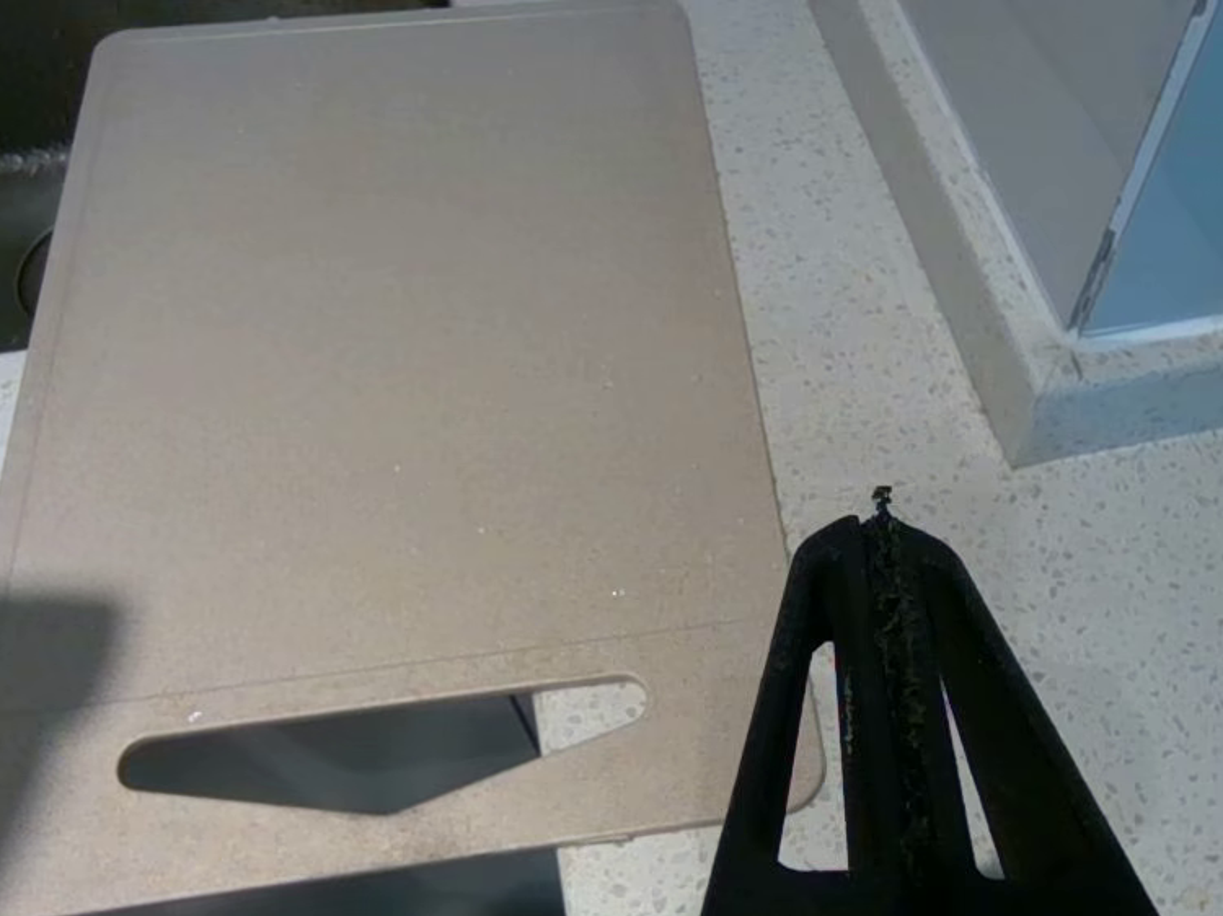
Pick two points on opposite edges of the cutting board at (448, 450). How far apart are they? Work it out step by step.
Real span ≈ 25.2 cm
Edges: (0, 483), (763, 428)
Span in the image = √((763 - 0)² + (483 - 428)²) = 765 px
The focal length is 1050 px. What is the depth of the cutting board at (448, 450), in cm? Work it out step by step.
Depth = focal length × real span / span in the image = 1050 × 25.2 / 765 = 34.6 cm
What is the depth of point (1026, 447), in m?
0.340
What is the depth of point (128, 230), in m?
0.395
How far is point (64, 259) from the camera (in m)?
0.389
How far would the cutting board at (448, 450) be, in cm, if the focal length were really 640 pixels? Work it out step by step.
Depth = focal length × real span / span in the image = 640 × 25.2 / 765 = 21.1 cm
